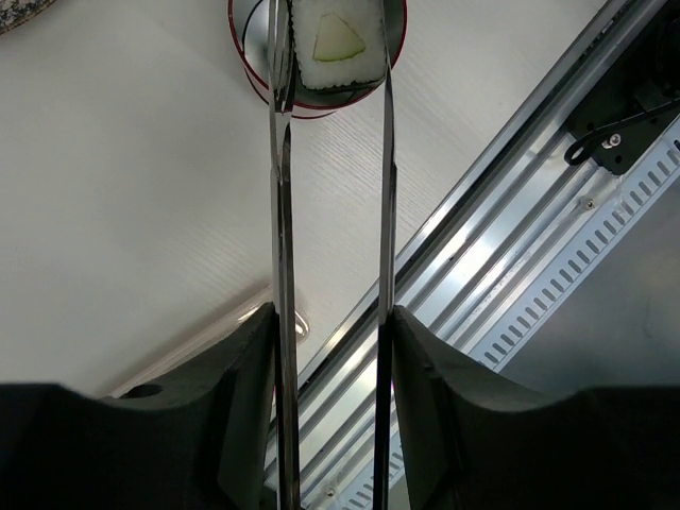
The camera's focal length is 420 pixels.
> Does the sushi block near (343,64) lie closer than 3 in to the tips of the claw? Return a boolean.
false
